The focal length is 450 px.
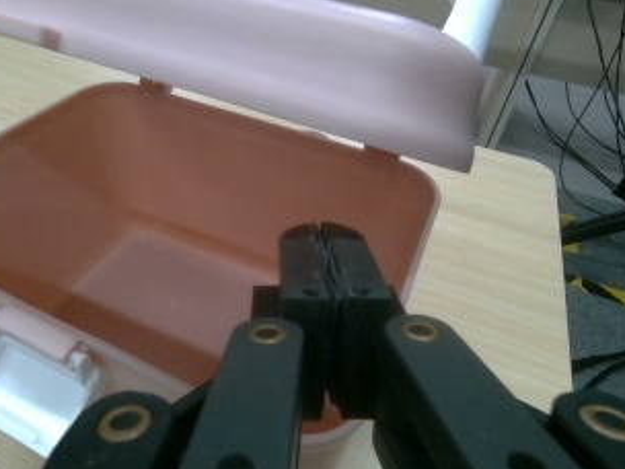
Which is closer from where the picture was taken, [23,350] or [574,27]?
[23,350]

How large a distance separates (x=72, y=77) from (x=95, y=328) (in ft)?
1.301

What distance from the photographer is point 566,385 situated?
29.6 cm

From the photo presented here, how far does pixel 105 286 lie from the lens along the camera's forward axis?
0.305 meters

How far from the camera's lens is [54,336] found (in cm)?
13.9

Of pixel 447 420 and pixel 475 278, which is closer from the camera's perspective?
pixel 447 420

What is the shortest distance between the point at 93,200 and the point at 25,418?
0.183m

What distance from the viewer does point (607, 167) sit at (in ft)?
5.503

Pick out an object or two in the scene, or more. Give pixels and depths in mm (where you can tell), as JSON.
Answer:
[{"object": "white latch", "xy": [15, 385], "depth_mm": 146}, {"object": "lid", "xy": [253, 46]}]

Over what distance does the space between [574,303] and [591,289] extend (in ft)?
0.272

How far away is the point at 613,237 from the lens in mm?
1392

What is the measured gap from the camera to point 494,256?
1.237 feet

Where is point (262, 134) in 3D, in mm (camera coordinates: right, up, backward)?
(-29, 57, -255)

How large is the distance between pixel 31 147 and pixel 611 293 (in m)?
1.381

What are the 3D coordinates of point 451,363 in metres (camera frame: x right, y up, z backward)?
(0.019, -0.018, -0.064)

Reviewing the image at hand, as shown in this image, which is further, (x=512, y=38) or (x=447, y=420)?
(x=512, y=38)

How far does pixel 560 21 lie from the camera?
1345 millimetres

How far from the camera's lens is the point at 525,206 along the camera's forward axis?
1.418 feet
